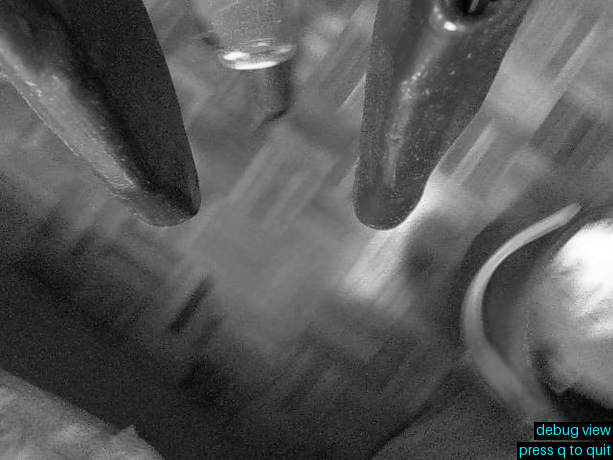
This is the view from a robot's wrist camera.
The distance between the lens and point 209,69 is 69.1cm.
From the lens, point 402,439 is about 66.3cm away.
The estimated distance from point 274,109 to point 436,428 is 59.6cm.
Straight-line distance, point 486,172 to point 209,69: 53.1cm.
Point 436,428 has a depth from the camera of 62.9cm.
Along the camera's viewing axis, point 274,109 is 65.3cm out.
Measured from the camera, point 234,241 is 70.1cm away.
